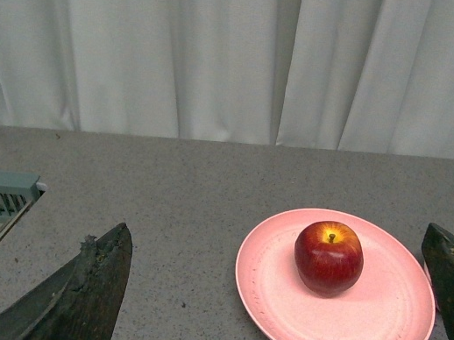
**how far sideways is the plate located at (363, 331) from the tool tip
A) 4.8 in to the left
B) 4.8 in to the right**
B

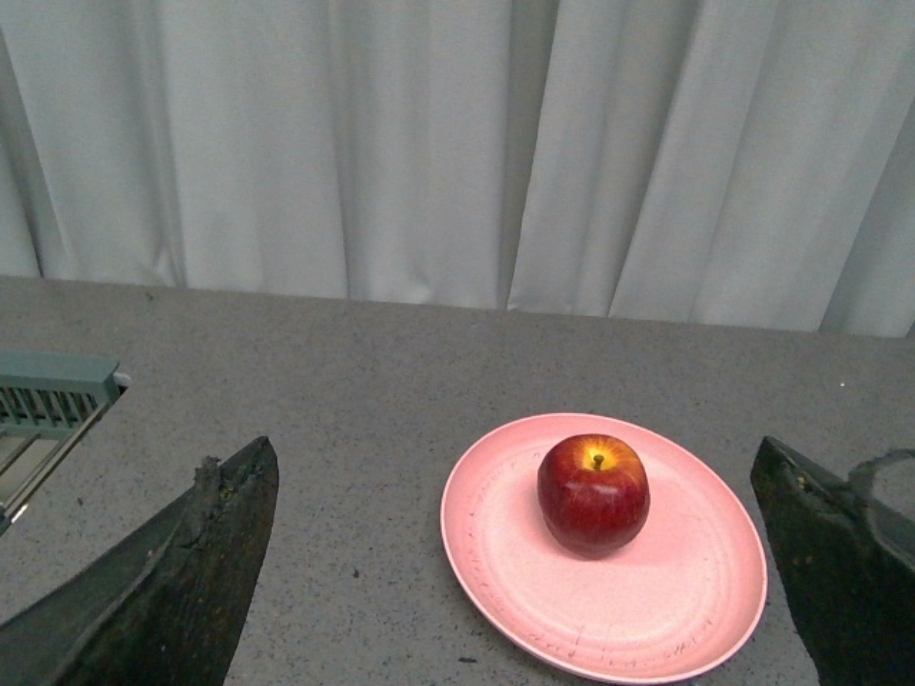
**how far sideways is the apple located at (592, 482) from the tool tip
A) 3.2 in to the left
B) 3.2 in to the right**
B

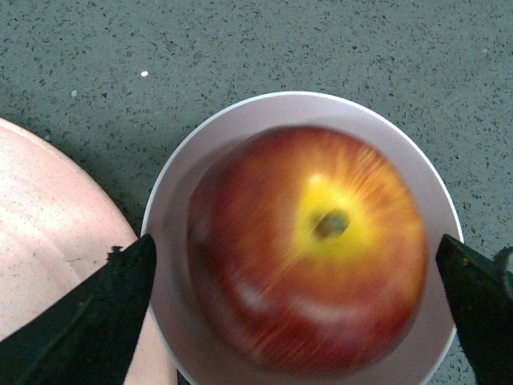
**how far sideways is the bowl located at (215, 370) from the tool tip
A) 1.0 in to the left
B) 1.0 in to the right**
A

